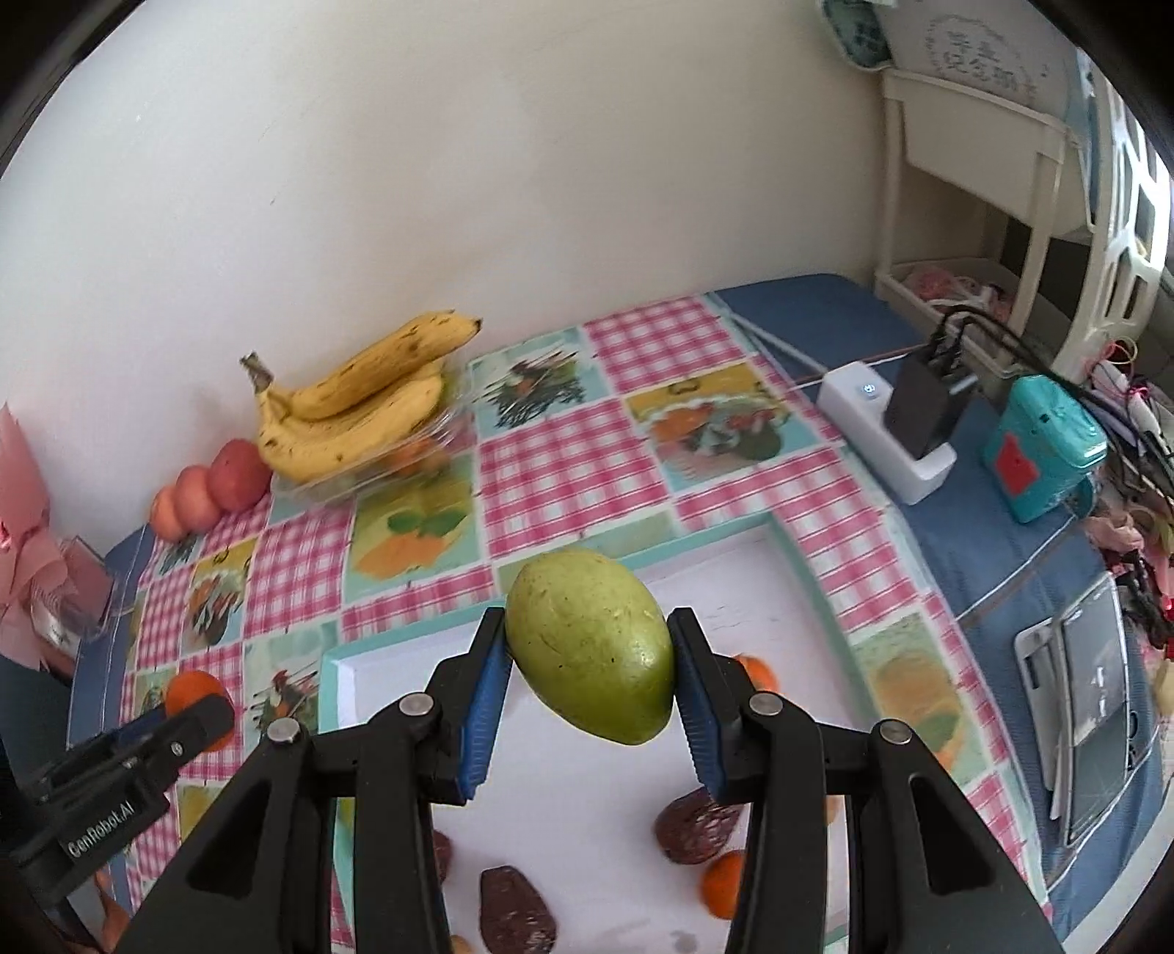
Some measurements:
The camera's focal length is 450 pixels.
Question: If a flash went off at the camera, which object would its light reach last, the white power strip near [853, 395] or the green fruit near [588, 641]? Format: JSON
Answer: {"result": "the white power strip"}

Question: After rotating the photo 90 degrees clockwise, is the green fruit near [588, 641] lower or higher than the white power strip near [853, 395]? Format: JSON
Answer: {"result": "higher"}

Question: If a second camera were placed far out along the first camera's view direction, facing back at it, which object would it see as closer, the green fruit near [588, 641] or the white power strip near [853, 395]? Format: JSON
Answer: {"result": "the white power strip"}

